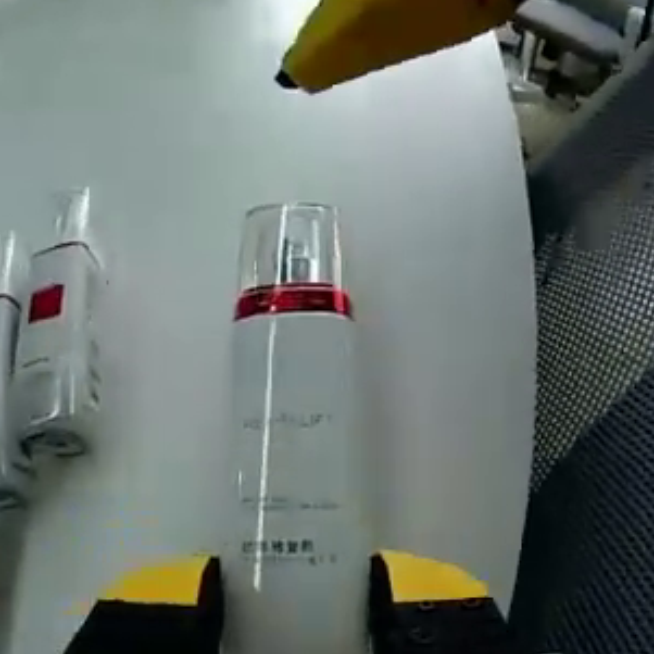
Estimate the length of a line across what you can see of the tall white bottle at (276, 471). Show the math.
Physical size ≈ 3.3 cm
Edges: (230, 471), (358, 473)
Size in the image = √((358 - 230)² + (473 - 471)²) = 128 px
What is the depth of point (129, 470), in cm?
15.4
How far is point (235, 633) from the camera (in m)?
0.093
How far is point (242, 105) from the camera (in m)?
0.262
